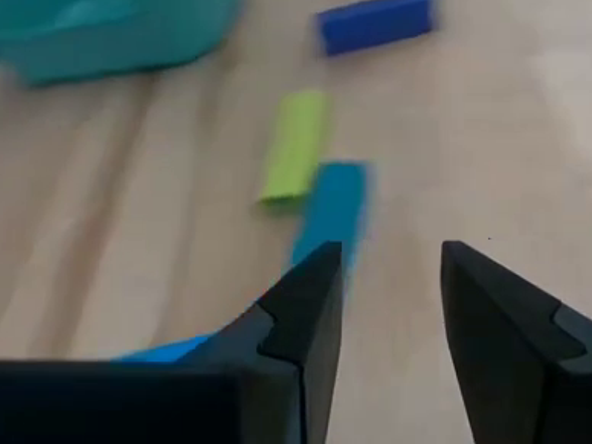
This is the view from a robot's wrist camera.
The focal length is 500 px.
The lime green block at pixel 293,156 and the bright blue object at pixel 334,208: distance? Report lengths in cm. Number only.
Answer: 4.2
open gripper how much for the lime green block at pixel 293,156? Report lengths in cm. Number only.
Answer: 2.4
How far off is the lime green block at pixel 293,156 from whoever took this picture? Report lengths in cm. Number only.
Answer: 24.7
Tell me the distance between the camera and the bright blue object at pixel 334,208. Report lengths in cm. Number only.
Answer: 21.9
